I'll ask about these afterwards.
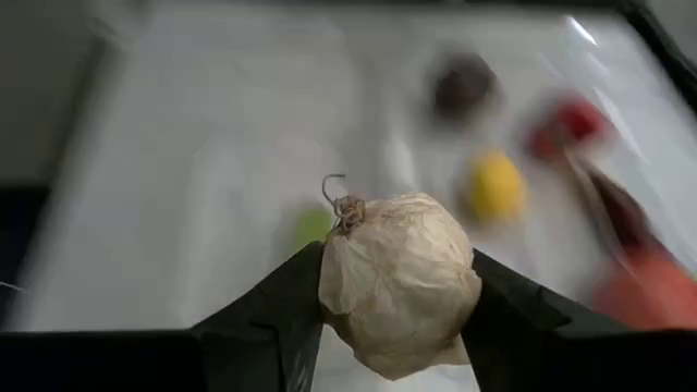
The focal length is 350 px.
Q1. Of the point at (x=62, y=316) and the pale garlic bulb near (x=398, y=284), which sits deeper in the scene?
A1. The point at (x=62, y=316).

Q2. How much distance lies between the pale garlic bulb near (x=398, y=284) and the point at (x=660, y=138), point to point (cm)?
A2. 52 cm.

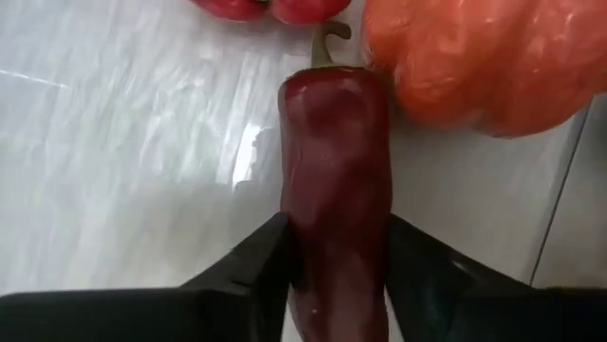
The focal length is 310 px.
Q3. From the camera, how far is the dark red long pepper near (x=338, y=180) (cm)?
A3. 9 cm.

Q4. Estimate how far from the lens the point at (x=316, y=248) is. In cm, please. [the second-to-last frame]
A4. 10 cm.

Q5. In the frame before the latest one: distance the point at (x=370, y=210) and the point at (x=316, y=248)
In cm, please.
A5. 2 cm.

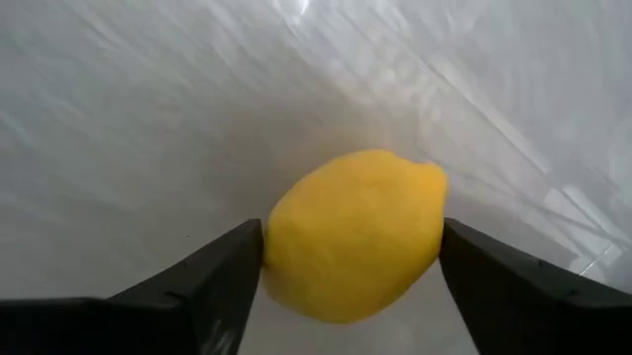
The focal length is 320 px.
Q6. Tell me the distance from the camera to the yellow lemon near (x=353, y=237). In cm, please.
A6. 9 cm.

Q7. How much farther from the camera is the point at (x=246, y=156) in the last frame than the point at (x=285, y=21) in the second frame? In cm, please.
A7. 3 cm.

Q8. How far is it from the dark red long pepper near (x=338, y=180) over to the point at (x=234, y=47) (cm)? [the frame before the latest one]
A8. 7 cm.

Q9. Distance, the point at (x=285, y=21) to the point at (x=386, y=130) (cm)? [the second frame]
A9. 5 cm.

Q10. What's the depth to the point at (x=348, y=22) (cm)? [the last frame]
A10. 12 cm.

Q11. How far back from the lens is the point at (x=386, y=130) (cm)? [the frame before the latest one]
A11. 9 cm.

